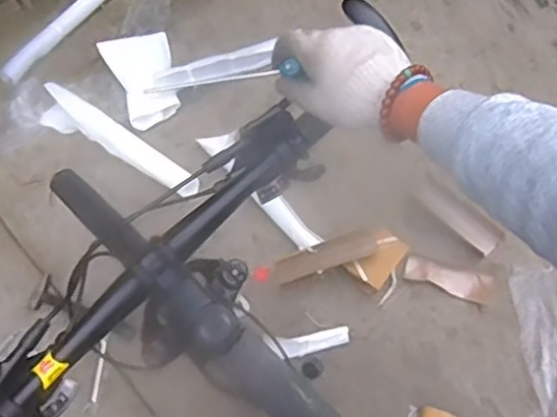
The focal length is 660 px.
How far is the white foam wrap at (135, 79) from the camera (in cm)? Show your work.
Edges: (131, 36), (147, 130)
True span: about 27.4 cm
Span in the image = sqrt((147 - 131)^2 + (130 - 36)^2) = 95 px
Depth = focal length * true span / span in the image = 660 * 27.4 / 95 = 190.4 cm
